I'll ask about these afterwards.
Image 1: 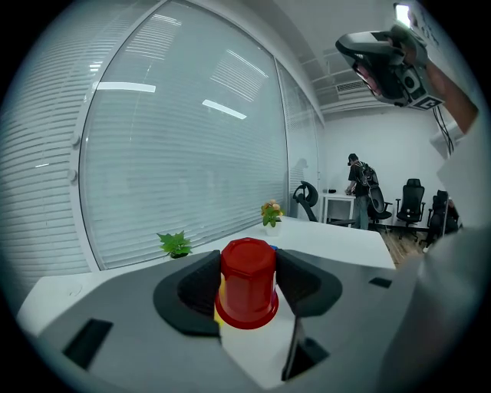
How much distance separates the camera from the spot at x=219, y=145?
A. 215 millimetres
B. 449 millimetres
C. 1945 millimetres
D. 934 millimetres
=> B.
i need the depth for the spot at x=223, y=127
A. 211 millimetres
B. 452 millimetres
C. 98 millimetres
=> B.
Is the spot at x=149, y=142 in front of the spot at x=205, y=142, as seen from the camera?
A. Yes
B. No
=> A.
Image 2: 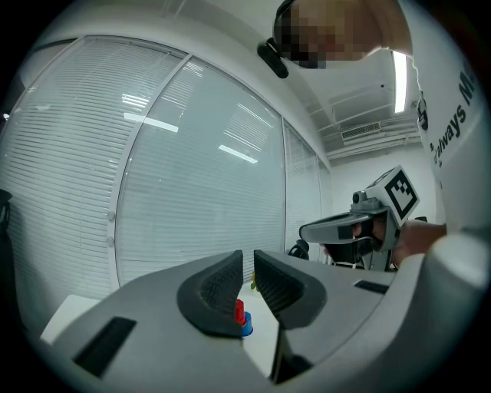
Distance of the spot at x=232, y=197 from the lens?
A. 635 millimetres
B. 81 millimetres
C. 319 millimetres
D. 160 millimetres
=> A.
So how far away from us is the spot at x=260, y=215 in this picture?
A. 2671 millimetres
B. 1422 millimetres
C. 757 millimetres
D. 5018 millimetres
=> C.
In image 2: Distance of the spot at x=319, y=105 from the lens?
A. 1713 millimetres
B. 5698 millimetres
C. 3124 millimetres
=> A.
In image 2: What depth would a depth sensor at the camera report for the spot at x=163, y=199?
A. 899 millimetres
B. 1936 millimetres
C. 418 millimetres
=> C.
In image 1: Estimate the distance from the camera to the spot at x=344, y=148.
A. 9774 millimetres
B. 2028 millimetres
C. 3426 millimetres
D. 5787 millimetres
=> B.
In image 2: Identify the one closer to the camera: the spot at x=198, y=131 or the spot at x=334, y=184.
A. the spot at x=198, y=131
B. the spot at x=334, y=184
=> A.
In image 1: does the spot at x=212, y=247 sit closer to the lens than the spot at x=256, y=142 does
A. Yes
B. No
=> A.
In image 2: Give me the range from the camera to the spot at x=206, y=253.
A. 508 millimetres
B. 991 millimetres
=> A.
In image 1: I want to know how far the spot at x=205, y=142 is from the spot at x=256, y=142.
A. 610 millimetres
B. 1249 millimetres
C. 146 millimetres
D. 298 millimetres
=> D.
